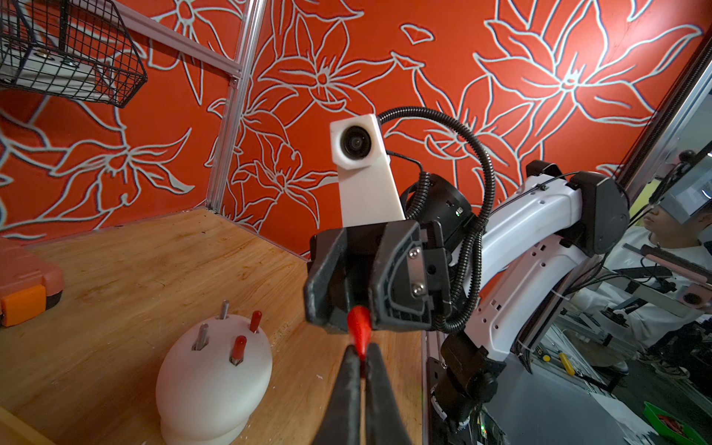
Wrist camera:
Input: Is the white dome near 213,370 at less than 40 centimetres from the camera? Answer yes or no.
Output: Yes.
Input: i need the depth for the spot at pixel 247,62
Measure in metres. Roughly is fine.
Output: About 0.74 metres.
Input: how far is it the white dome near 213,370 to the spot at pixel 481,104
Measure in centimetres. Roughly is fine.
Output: 72 centimetres
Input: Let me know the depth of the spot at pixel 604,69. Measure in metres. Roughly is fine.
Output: Maybe 0.56 metres.
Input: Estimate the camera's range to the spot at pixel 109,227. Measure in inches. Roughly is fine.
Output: Roughly 22 inches.
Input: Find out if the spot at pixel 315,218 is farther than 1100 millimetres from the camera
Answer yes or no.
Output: No.
